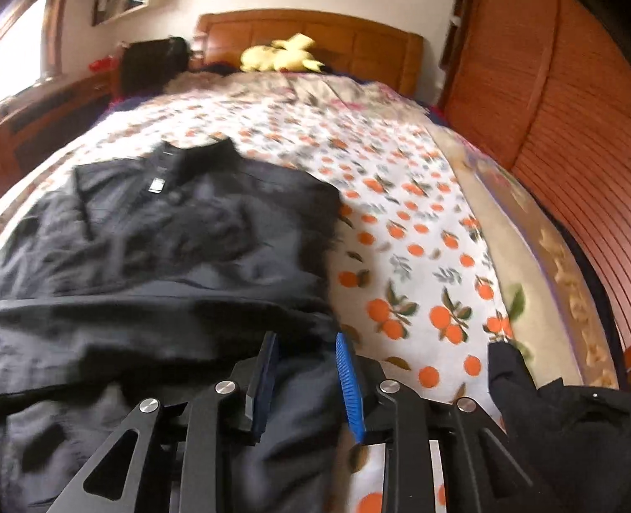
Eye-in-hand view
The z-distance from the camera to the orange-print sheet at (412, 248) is 29.3 cm.
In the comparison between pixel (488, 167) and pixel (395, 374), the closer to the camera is pixel (395, 374).
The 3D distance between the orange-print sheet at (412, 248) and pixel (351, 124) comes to 51.6 cm.
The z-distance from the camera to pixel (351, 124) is 65.7 cm.
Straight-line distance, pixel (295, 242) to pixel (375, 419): 16.9 cm.
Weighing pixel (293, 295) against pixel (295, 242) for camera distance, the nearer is pixel (293, 295).
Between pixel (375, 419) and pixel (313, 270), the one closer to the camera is pixel (375, 419).
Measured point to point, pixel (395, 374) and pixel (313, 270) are 10.9 cm apart.
